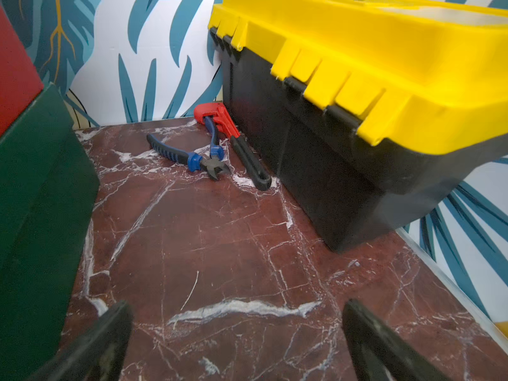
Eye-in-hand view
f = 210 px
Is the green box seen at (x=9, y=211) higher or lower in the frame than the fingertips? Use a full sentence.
In the frame, the green box seen at (x=9, y=211) appears higher than the fingertips.
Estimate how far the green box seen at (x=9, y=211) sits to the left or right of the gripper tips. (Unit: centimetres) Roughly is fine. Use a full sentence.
To be in line with the green box seen at (x=9, y=211), the fingertips should slide 14 centimetres to the left.
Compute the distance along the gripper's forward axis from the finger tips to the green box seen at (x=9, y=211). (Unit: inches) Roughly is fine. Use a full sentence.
Looking down the gripper's axis, the fingertips are behind the green box seen at (x=9, y=211) by 2 inches.
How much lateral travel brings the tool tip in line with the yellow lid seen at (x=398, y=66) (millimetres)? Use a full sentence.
The lateral offset of the yellow lid seen at (x=398, y=66) from the gripper fingertips is 91 millimetres to the right.
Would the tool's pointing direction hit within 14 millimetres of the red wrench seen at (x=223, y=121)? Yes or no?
No
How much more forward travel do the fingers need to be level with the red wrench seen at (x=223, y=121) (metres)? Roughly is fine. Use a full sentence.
Looking down the gripper's axis, the fingertips are behind the red wrench seen at (x=223, y=121) by 0.31 metres.
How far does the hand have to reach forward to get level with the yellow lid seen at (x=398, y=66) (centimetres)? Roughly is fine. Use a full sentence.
Depth-wise, along the approach, the yellow lid seen at (x=398, y=66) lies in front of the fingers by 7 centimetres.
